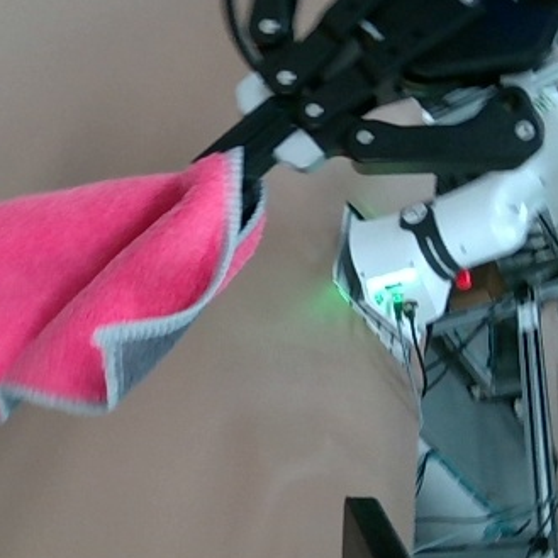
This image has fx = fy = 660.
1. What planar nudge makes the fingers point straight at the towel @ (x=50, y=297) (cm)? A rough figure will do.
6 centimeters to the left and 3 centimeters up.
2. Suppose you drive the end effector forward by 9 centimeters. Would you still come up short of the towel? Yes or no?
Yes.
